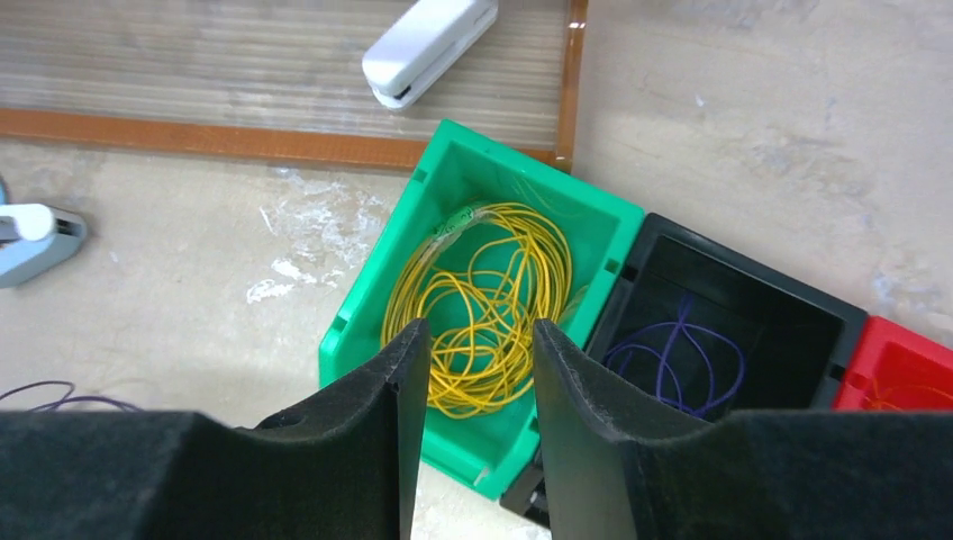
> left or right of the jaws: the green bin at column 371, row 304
Left.
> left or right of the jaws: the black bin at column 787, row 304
Right.
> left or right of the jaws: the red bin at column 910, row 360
Right.
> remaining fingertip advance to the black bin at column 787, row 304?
0.067 m along the approach axis.
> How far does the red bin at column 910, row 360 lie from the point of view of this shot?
Approximately 0.245 m.
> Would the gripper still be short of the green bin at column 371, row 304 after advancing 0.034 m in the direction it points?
yes
